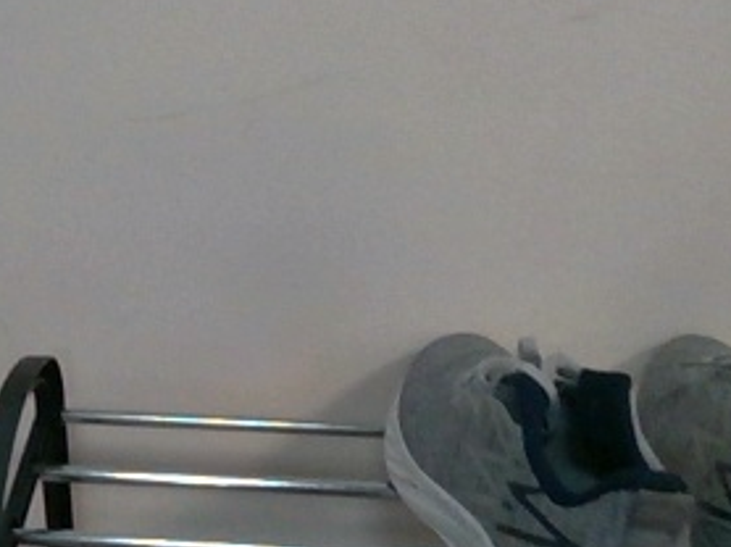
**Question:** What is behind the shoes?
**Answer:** A plain, light wall

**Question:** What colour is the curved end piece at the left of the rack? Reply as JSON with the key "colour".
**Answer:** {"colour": "black"}

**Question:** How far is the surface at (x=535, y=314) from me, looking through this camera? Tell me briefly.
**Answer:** Looks like 641 mm.

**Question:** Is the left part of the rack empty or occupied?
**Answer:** Empty

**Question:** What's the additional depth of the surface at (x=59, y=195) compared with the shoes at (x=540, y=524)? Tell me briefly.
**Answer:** It's 132 mm deeper.

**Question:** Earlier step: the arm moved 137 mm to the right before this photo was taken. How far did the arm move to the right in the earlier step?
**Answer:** The arm moved 137 mm to the right.

